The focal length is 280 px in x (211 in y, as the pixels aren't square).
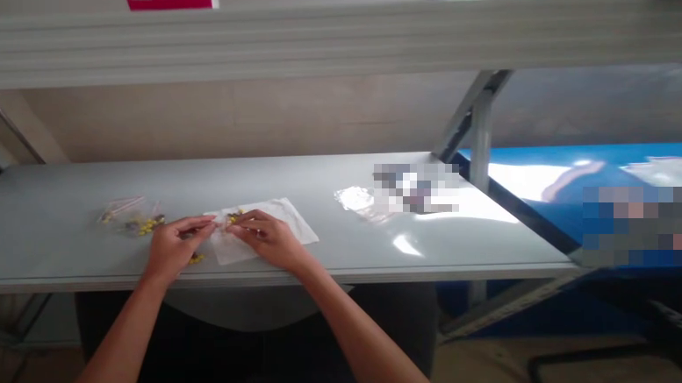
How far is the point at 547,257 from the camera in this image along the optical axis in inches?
22.95

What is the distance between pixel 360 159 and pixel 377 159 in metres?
0.043

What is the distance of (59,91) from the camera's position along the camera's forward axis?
0.537 m

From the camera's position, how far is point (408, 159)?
76.5 centimetres

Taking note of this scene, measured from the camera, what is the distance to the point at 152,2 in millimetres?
254

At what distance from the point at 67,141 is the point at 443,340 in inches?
51.63

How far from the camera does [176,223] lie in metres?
0.387

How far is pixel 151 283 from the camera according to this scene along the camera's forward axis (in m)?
0.330

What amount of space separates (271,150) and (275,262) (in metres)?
0.736

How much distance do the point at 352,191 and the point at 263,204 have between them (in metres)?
0.186

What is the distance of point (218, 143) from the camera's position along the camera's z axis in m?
0.908

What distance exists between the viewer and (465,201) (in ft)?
2.247

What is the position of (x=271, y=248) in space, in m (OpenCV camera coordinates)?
(-0.098, 0.109, 0.407)

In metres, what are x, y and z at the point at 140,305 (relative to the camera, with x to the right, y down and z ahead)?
(-0.245, 0.196, 0.319)

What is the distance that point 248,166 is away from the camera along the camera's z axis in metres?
0.642

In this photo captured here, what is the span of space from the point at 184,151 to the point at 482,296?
3.144ft

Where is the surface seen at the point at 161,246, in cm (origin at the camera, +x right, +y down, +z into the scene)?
(-24.6, 10.9, 35.5)

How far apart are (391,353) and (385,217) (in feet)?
0.845
